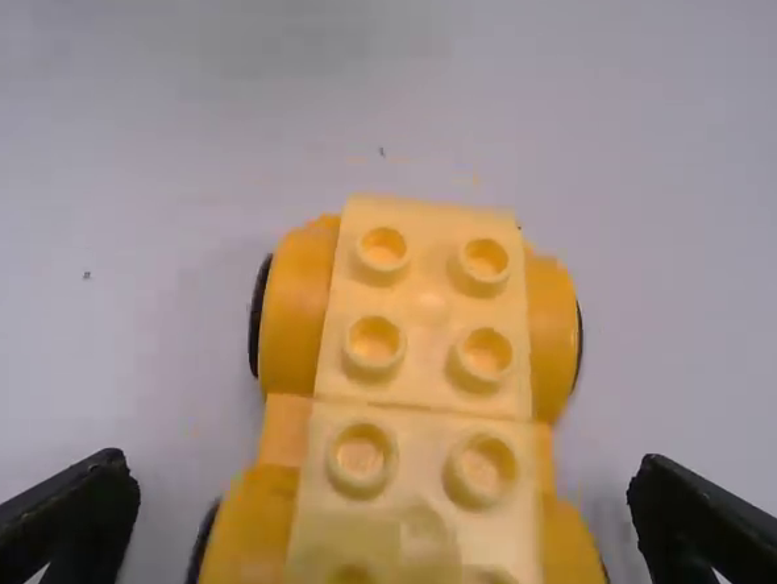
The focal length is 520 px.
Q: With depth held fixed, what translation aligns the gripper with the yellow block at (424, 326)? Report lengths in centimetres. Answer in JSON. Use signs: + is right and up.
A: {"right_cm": 0.6, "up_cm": 3.4}
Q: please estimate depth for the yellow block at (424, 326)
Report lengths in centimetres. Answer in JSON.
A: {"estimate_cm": 7.8}
